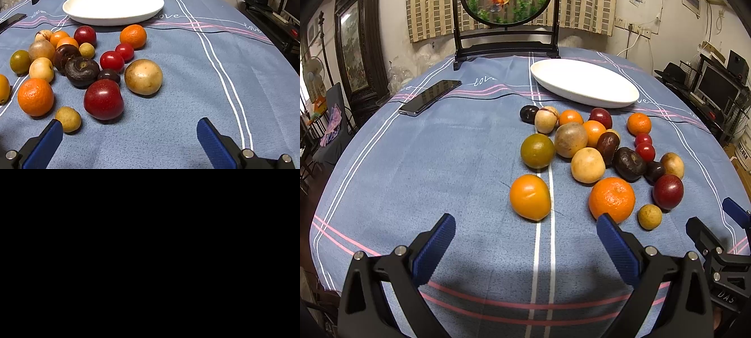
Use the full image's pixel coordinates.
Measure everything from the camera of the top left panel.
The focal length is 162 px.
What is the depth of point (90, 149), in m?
0.14
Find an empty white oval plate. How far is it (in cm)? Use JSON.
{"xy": [114, 6], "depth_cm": 41.2}
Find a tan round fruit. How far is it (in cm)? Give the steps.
Position in the image: (143, 76)
Opposite edges: (124, 72), (162, 82)
Size in the image = sqrt((162 - 124)^2 + (82 - 72)^2) = 39 px
Real size: about 4.6 cm
Distance from the camera = focal length * real size / size in the image = 162 * 4.6 / 39 = 19.1 cm
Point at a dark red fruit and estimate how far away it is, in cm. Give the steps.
Position in the image: (103, 99)
Opposite edges: (96, 81), (108, 120)
Size in the image = sqrt((108 - 96)^2 + (120 - 81)^2) = 41 px
Real size: about 4.1 cm
Distance from the camera = focal length * real size / size in the image = 162 * 4.1 / 41 = 16.2 cm
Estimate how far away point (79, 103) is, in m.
0.18
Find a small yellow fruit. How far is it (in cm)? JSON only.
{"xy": [68, 119], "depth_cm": 14.6}
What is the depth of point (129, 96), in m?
0.19
